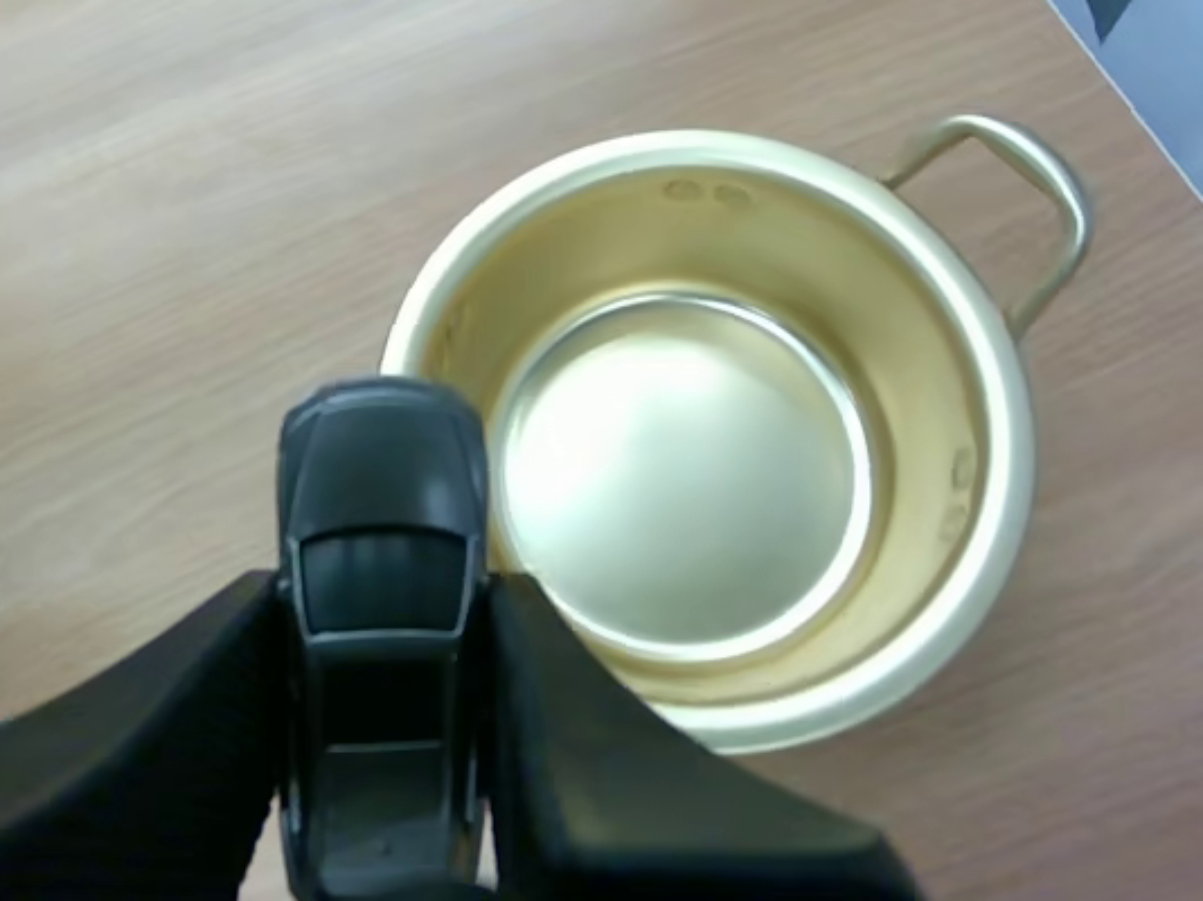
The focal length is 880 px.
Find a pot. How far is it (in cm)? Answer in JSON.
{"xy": [744, 384], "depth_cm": 28.9}
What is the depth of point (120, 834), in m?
0.07
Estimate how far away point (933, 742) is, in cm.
25.0
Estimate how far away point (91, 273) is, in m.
0.35
